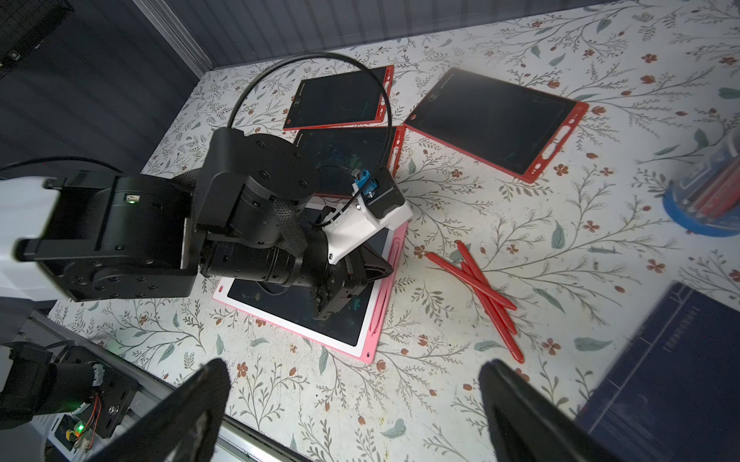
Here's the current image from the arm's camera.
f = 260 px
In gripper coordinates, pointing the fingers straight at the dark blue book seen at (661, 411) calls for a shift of 25.1 centimeters right and 13.7 centimeters down.
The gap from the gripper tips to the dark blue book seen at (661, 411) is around 29.4 centimeters.
